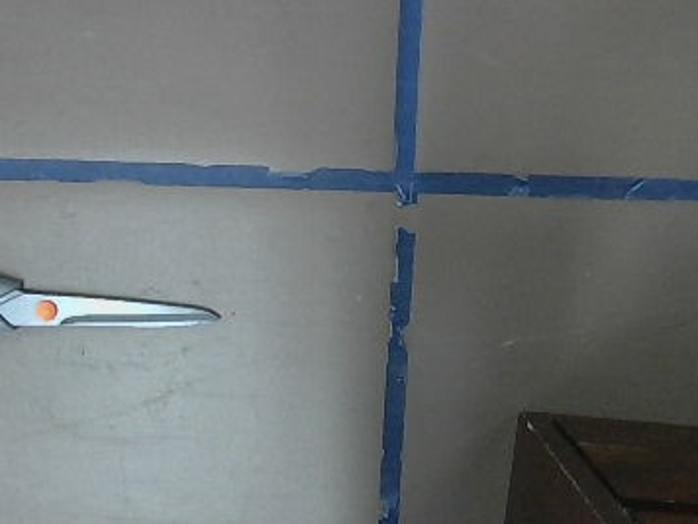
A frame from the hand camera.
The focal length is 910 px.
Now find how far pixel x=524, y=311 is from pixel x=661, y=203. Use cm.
7.8 centimeters.

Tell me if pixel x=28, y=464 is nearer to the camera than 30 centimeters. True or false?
False.

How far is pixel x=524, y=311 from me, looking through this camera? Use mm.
431 millimeters.

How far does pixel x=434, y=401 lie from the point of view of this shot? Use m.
0.436 meters.

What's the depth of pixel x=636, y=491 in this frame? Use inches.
13.3 inches.

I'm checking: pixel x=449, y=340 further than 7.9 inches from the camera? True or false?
True.

